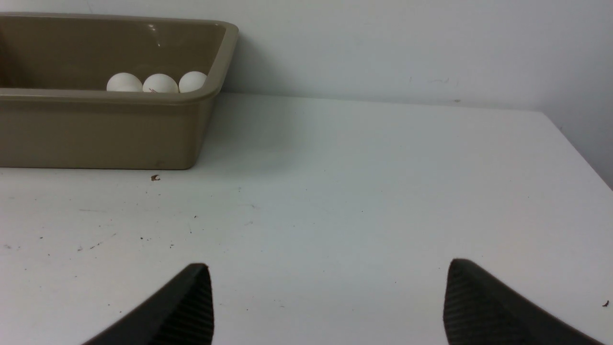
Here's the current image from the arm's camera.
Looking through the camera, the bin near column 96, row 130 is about 38.7 cm away.
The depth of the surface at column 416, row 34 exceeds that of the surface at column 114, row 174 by 12.1 cm.
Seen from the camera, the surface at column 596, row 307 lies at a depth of 31.5 cm.
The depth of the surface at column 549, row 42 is 55.1 cm.
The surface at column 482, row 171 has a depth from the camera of 45.8 cm.
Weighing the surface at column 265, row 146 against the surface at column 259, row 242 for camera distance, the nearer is the surface at column 259, row 242.
